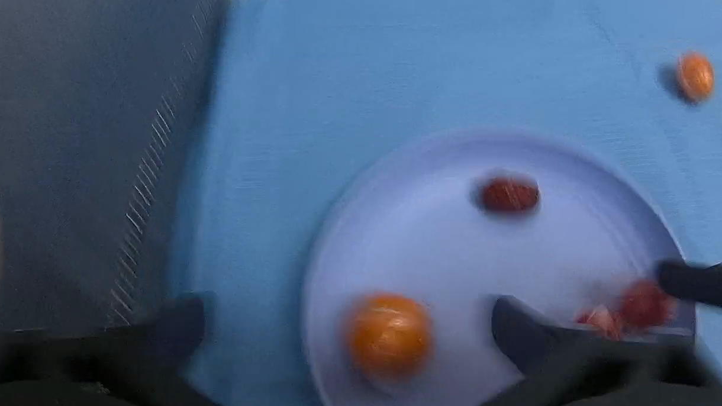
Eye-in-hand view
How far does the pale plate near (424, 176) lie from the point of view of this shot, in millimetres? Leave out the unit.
241

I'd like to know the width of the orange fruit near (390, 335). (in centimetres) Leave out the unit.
4.1

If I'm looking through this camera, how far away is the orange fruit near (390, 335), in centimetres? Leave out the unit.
18.5

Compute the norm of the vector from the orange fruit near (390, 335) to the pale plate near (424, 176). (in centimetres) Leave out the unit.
9.4

